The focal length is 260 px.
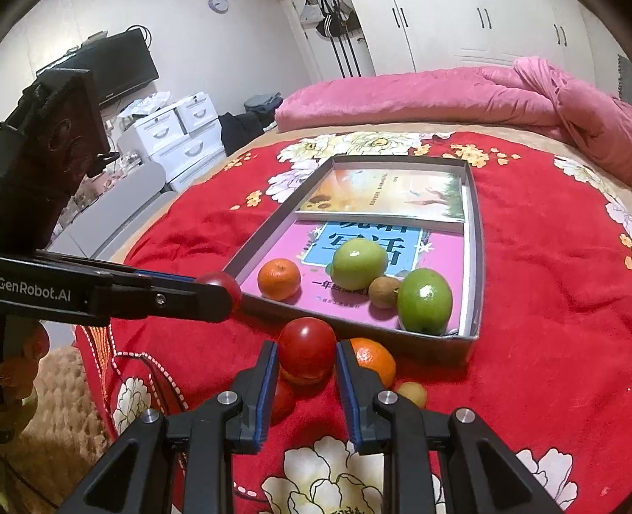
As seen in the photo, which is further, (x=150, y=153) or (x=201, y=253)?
(x=150, y=153)

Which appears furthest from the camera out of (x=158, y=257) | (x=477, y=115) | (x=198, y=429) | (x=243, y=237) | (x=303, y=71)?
(x=303, y=71)

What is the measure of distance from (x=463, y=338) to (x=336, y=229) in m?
0.20

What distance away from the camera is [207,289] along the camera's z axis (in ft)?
0.39

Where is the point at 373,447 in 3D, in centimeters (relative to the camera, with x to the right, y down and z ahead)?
(1.8, 5.6, 6.1)

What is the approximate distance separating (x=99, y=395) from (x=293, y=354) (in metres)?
0.30

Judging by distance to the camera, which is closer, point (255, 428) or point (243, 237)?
point (255, 428)

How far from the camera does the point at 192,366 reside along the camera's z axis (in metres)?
0.20

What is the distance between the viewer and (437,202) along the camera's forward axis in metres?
0.28

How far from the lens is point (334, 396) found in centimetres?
16.1

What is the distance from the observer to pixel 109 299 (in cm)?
6.8

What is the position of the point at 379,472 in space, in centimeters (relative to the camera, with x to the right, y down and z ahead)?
(3.9, 12.5, 11.1)

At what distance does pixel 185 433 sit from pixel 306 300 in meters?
0.17

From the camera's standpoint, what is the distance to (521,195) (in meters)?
0.26

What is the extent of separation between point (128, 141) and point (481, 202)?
158.2cm

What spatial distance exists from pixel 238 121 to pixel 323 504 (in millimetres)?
1874

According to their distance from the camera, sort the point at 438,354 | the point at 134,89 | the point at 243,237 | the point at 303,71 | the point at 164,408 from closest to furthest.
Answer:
the point at 438,354
the point at 164,408
the point at 243,237
the point at 134,89
the point at 303,71

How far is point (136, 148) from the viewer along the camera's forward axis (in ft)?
3.58

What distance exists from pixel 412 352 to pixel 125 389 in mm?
291

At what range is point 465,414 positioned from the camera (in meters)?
0.06

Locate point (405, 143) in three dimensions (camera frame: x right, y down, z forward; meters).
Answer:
(0.175, -0.226, 0.456)

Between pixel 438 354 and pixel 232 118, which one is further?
pixel 232 118

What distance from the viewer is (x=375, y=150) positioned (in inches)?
18.14
